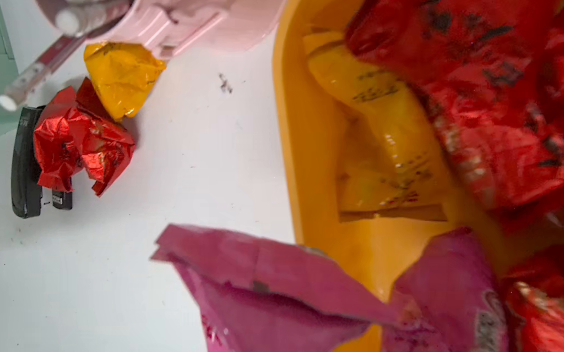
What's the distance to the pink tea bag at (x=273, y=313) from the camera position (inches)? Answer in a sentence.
It's roughly 3.1 inches from the lens.
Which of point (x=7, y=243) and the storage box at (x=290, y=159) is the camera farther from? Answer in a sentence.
Point (x=7, y=243) is the more distant one.
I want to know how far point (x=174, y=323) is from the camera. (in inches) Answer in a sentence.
That's 13.3 inches.
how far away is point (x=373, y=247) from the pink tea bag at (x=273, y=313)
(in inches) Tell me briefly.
Estimated: 6.5 inches.
